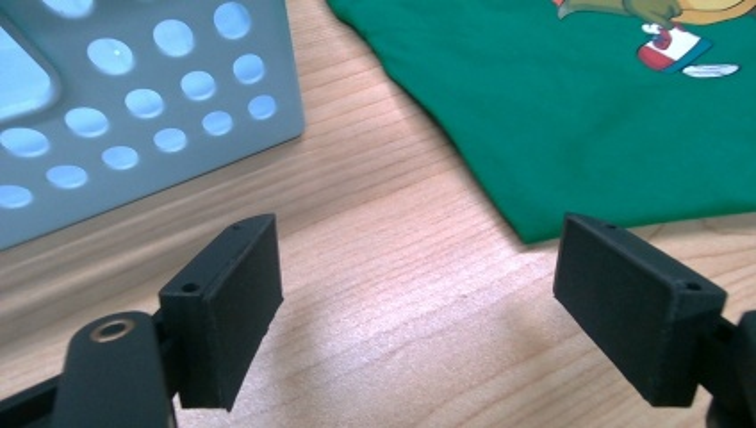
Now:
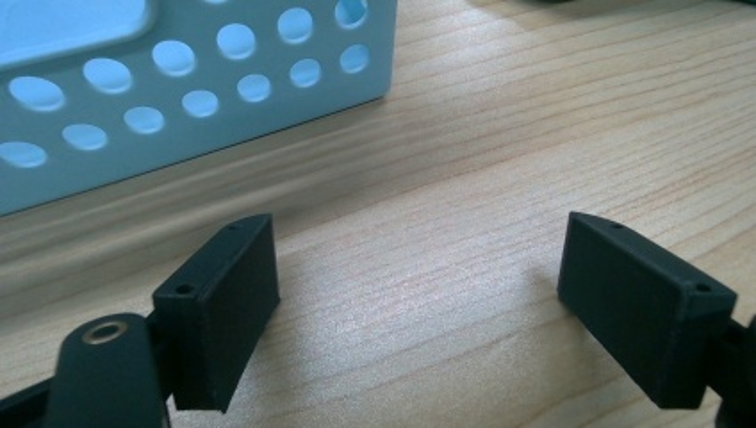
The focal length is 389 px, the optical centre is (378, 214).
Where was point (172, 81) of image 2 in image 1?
[88, 141]
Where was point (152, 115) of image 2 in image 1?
[74, 171]
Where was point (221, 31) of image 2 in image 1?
[129, 96]
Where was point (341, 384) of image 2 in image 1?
[258, 402]
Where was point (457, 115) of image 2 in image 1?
[367, 147]
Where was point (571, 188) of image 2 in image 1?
[467, 206]
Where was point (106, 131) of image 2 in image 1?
[30, 189]
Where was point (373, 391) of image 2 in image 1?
[287, 406]
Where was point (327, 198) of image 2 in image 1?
hidden
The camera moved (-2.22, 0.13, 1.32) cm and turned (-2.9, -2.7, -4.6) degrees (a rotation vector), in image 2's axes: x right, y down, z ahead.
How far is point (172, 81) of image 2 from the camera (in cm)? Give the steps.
Match in image 1: (88, 141)
Lens distortion: small
Without the rotation = (88, 141) rotated by (2.9, 2.7, 4.6) degrees = (120, 101)
Parallax in x = 120 - 172 = -52 px
Pixels from centre = 120 - 378 = -258 px
Depth = (focal length * move right - pixels from centre * move ahead) / parallax = (389 * (-2.22) - (-258) * 1.32) / (-52) = (-863.58 - (-340.56)) / (-52) = -523.02 / (-52) = 10.1 cm
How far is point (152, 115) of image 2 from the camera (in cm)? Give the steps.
Match in image 1: (74, 171)
Lens distortion: small
Without the rotation = (74, 171) rotated by (2.9, 2.7, 4.6) degrees = (105, 130)
Parallax in x = 105 - 152 = -47 px
Pixels from centre = 105 - 378 = -273 px
Depth = (focal length * move right - pixels from centre * move ahead) / parallax = (389 * (-2.22) - (-273) * 1.32) / (-47) = (-863.58 - (-360.36)) / (-47) = -503.22 / (-47) = 10.7 cm
